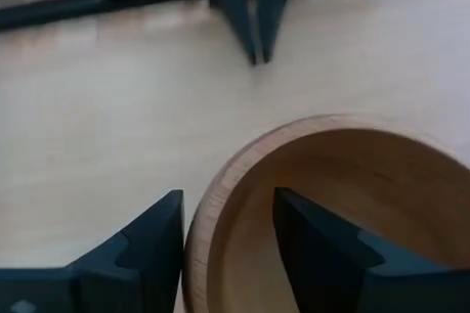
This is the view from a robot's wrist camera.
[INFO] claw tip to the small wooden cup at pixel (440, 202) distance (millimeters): 72
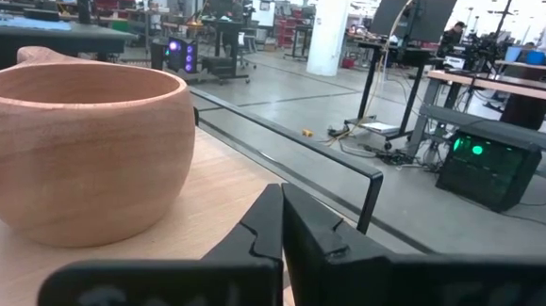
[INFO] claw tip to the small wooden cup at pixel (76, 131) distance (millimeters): 71
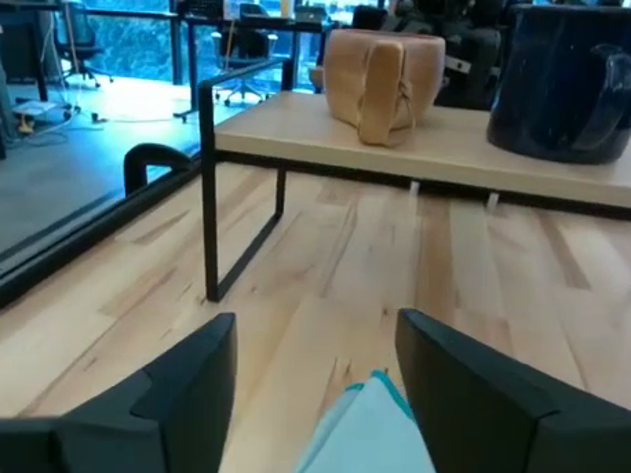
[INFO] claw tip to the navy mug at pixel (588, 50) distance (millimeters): 261
